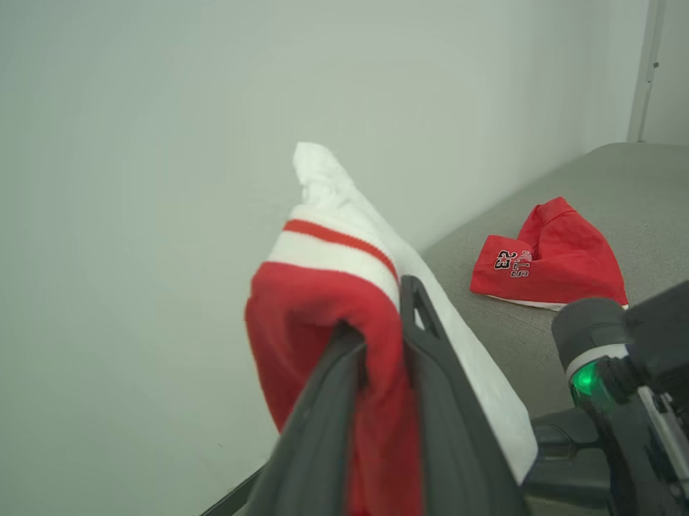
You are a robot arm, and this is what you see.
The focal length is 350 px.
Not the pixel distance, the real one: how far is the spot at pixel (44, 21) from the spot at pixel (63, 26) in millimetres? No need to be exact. ~14 millimeters
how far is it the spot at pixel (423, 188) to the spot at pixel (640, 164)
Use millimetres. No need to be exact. It's about 638 millimeters.
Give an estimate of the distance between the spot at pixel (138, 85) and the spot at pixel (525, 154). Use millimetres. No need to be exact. roughly 871 millimeters
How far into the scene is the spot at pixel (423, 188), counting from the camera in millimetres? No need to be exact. 706 millimeters from the camera.
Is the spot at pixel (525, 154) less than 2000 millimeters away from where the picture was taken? yes
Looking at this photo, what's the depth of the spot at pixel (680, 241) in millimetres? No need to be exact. Looks like 509 millimeters.
